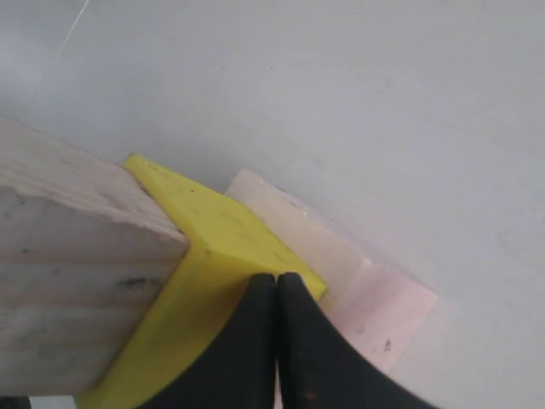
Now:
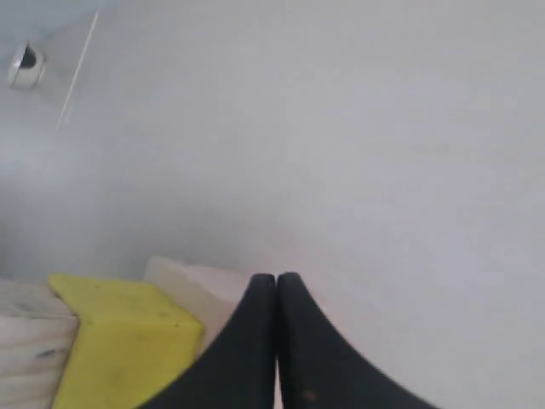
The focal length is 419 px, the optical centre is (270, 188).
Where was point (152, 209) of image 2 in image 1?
[197, 132]
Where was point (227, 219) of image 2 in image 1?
[305, 157]
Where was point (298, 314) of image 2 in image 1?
on the gripper
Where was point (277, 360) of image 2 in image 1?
on the gripper
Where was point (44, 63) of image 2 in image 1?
out of view
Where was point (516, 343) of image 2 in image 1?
out of view
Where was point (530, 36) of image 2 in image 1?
out of view
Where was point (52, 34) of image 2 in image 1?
out of view
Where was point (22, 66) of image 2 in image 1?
out of view
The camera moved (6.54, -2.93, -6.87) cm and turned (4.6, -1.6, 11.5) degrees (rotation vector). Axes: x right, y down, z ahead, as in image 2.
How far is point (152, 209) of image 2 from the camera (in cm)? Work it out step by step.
Match in image 1: (197, 132)
Lens distortion: small
Corrected for the turn = (197, 132) rotated by (-4.6, 1.6, -11.5) degrees = (203, 180)
Parallax in x = 203 − 152 = 51 px
Pixels from centre = 203 − 270 = -67 px
Depth = (focal length × move right − pixels from centre × move ahead) ÷ parallax = (419 × 6.54 − (-67) × (-6.87)) ÷ 51 = (2740.26 − 460.29) ÷ 51 = 2279.97 ÷ 51 = 44.7 cm
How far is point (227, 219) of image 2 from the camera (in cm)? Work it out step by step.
Match in image 1: (305, 157)
Lens distortion: small
Corrected for the turn = (305, 157) rotated by (-4.6, 1.6, -11.5) degrees = (313, 183)
Parallax in x = 313 − 227 = 86 px
Pixels from centre = 313 − 270 = 43 px
Depth = (focal length × move right − pixels from centre × move ahead) ÷ parallax = (419 × 6.54 − 43 × (-6.87)) ÷ 86 = (2740.26 − (-295.41)) ÷ 86 = 3035.67 ÷ 86 = 35.3 cm
